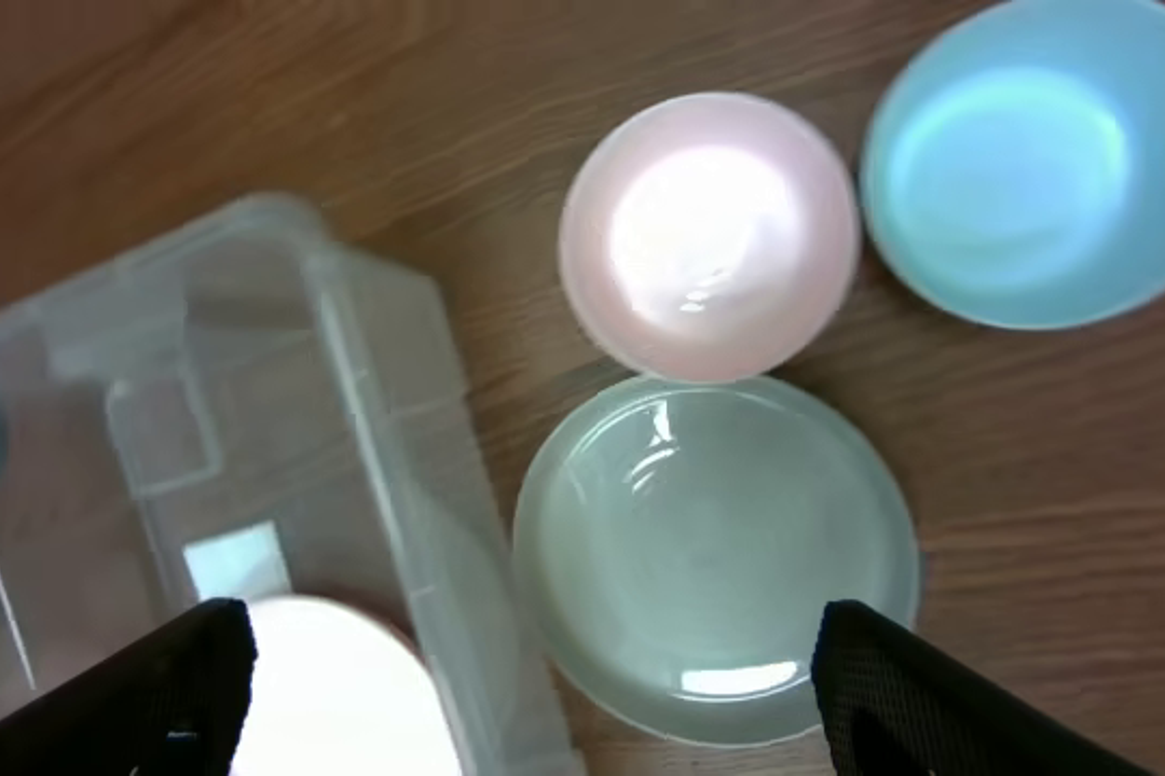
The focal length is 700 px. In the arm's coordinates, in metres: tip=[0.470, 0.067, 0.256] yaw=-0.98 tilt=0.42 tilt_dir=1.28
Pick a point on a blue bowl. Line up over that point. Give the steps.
Blue bowl: at (1038, 182)
Spot straight below the gripper: (672, 401)
Error right in the image ≈ 0.149 m
Error up in the image ≈ 0.099 m
Image right, in the arm's axes = (cos(yaw), sin(yaw)) = (cos(-0.98), sin(-0.98)) = (0.557, -0.830)
Image up, in the arm's axes = (-sin(yaw), cos(yaw)) = (0.830, 0.557)
Move = error right × image right + error up × image up = 0.149 × (0.557, -0.830) + 0.099 × (0.830, 0.557) = (0.165, -0.069) m
New position = tip + move = (0.470, 0.067) + (0.165, -0.069) = (0.635, -0.002) m
Distance to move = √(0.165² + (-0.069)²) = 0.179 m
Lined up already (within 0.02 m)? 0.179 ≥ 0.02, so no
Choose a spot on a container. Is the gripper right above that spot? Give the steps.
Container: at (175, 438)
Spot straight below the gripper: (672, 401)
Error right in the image ≈ -0.308 m
Error up in the image ≈ -0.037 m
Image right, in the arm's axes = (cos(yaw), sin(yaw)) = (cos(-0.98), sin(-0.98)) = (0.557, -0.830)
Image up, in the arm's axes = (-sin(yaw), cos(yaw)) = (0.830, 0.557)
Move = error right × image right + error up × image up = -0.308 × (0.557, -0.830) + (-0.037) × (0.830, 0.557) = (-0.202, 0.235) m
New position = tip + move = (0.470, 0.067) + (-0.202, 0.235) = (0.268, 0.302) m
Distance to move = √((-0.202)² + 0.235²) = 0.310 m
Lined up (within 0.02 m)? 0.310 ≥ 0.02, so no
